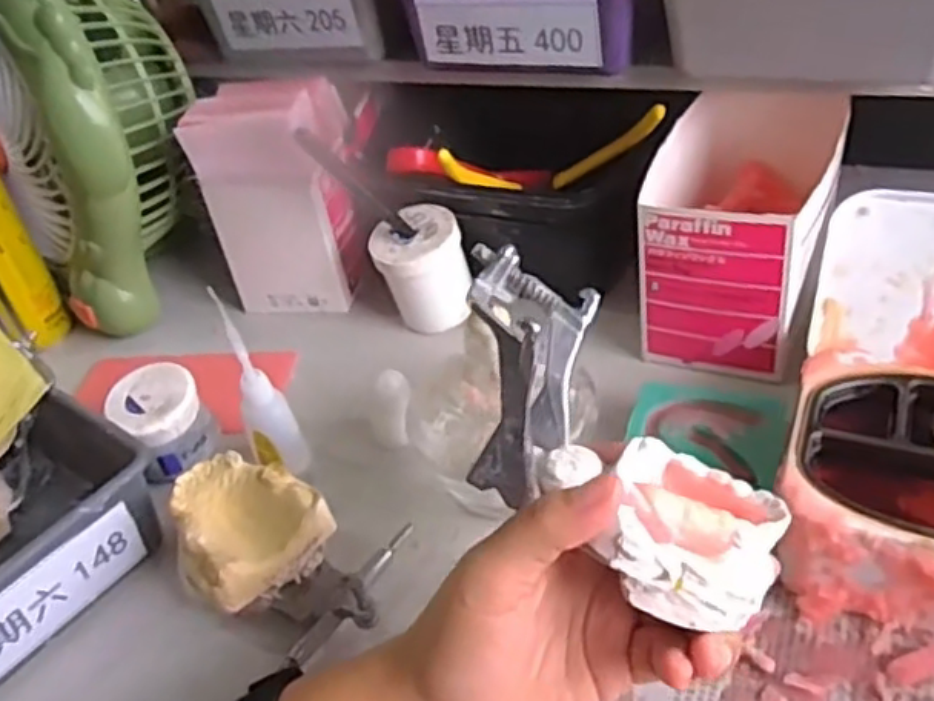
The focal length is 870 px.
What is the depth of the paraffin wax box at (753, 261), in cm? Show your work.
Opposite edges: (759, 92), (709, 370)
True size ≈ 16.8 cm
Apparent size = √((759 − 709)² + (370 − 92)²) = 282 px
Distance = focal length × true size / apparent size = 870 × 16.8 / 282 = 51.8 cm
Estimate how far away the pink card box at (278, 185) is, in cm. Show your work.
Opposite edges: (270, 80), (269, 313)
True size ≈ 15.6 cm
Apparent size = √((270 − 269)² + (313 − 80)²) = 233 px
Distance = focal length × true size / apparent size = 870 × 15.6 / 233 = 58.2 cm
